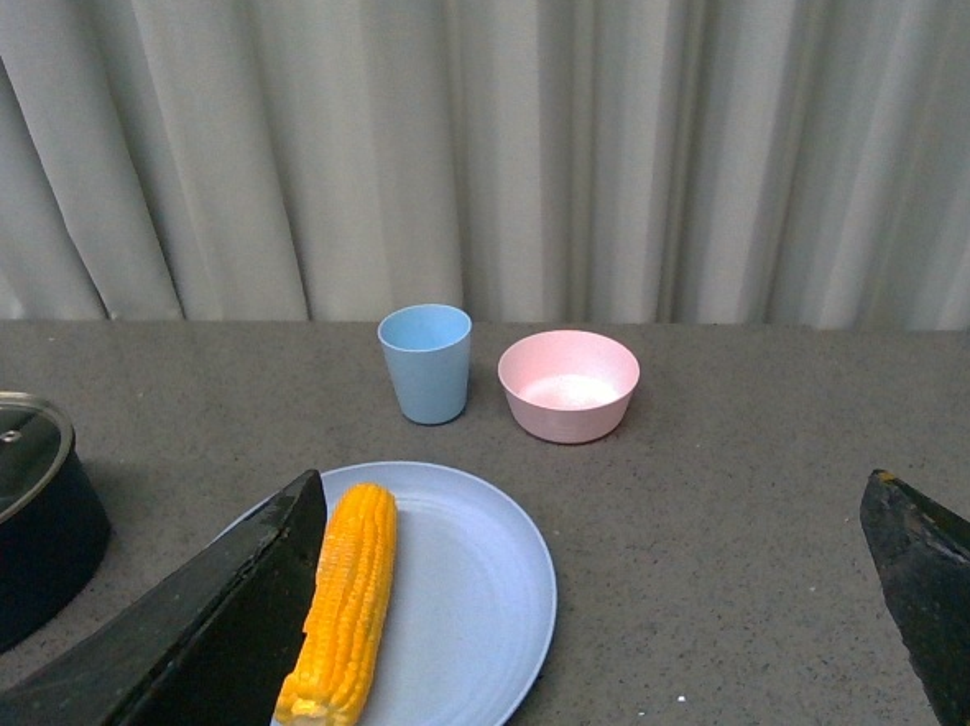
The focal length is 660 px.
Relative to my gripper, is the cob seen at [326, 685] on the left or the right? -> To line up with the cob seen at [326, 685], the gripper must shift left.
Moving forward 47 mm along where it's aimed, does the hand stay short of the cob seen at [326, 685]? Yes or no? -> yes
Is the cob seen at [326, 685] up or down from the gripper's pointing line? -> To aim directly at the cob seen at [326, 685], the end effector must shift, in its own frame, down.
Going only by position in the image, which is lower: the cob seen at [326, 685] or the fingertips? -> In the image, the cob seen at [326, 685] appears lower than the fingertips.
